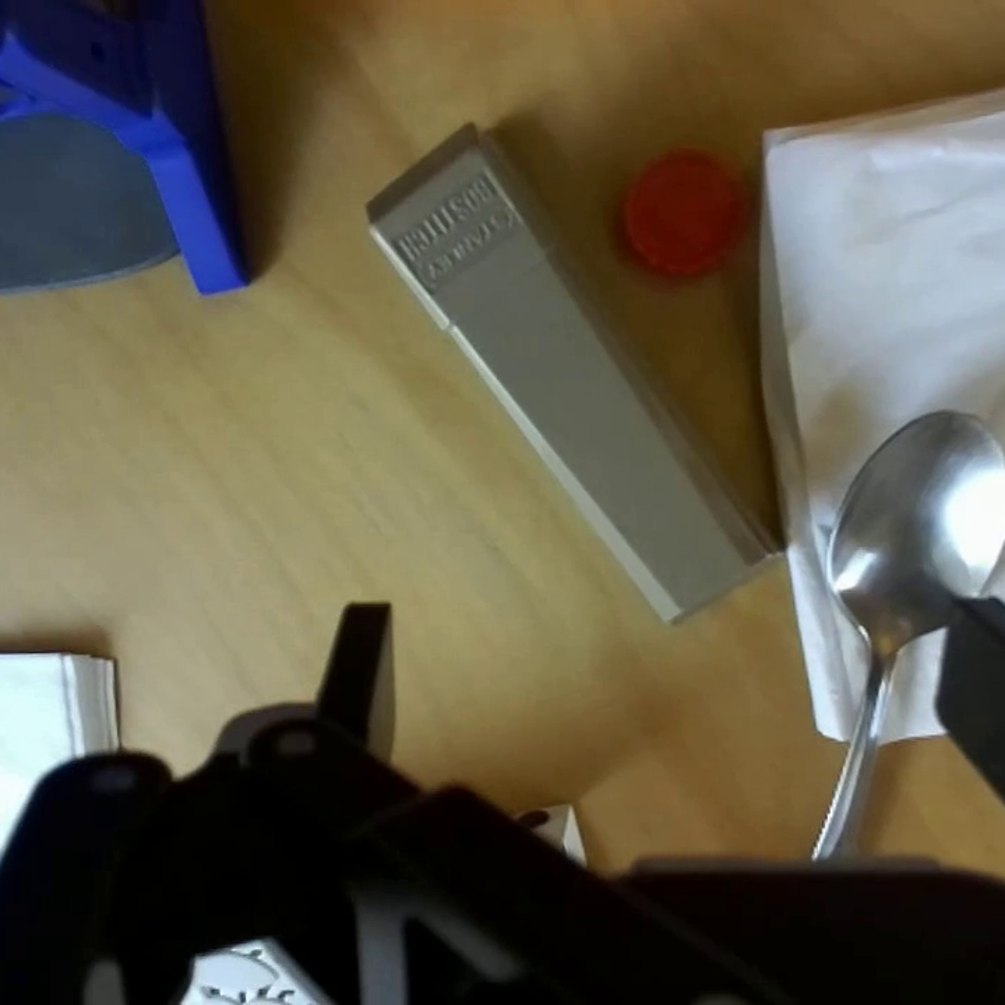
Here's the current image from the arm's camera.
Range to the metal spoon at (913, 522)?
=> 0.251 metres.
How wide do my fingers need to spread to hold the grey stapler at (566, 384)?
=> 0.031 metres.
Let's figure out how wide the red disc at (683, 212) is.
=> 0.034 metres.
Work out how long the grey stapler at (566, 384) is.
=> 0.124 metres.
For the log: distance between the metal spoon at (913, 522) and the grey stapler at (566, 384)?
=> 0.093 metres.
